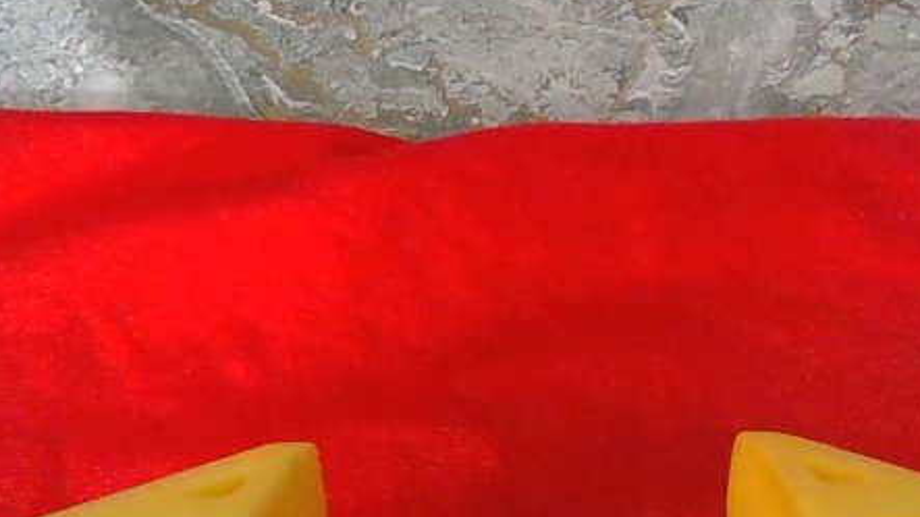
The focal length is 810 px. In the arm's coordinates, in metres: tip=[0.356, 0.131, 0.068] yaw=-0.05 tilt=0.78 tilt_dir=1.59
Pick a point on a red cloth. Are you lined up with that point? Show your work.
Red cloth: pixel (526, 331)
Going straight down, the gripper lands at: (547, 470)
Gap right in the image ≈ -0.003 m
Gap up in the image ≈ 0.023 m
Image right, in the arm's axes = (cos(yaw), sin(yaw)) = (cos(-0.05), sin(-0.05)) = (0.999, -0.050)
Image up, in the arm's axes = (-sin(yaw), cos(yaw)) = (0.050, 0.999)
Move = gap right × image right + gap up × image up = -0.003 × (0.999, -0.050) + 0.023 × (0.050, 0.999) = (-0.002, 0.023) m
Goal = tip + move = (0.356, 0.131) + (-0.002, 0.023) = (0.354, 0.154) m
Length of the move = √((-0.002)² + 0.023²) = 0.023 m
Lined up (within 0.02 m)? 0.023 ≥ 0.02, so no
